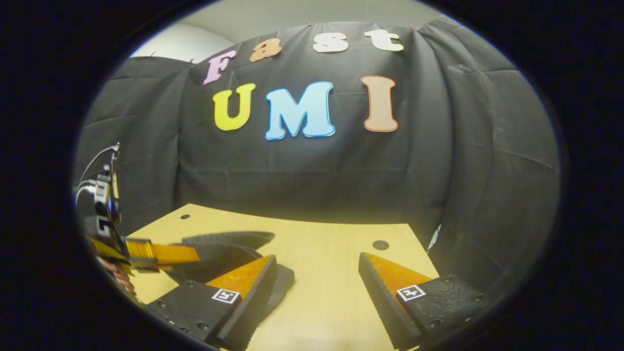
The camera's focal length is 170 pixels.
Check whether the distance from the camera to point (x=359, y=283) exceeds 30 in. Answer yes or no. No.
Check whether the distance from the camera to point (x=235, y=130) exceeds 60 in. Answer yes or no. No.
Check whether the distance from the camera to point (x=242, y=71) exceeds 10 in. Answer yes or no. Yes.
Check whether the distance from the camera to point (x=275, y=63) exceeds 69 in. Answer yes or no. No.
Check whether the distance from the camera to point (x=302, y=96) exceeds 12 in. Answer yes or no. Yes.
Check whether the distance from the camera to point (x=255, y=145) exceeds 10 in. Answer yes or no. Yes.
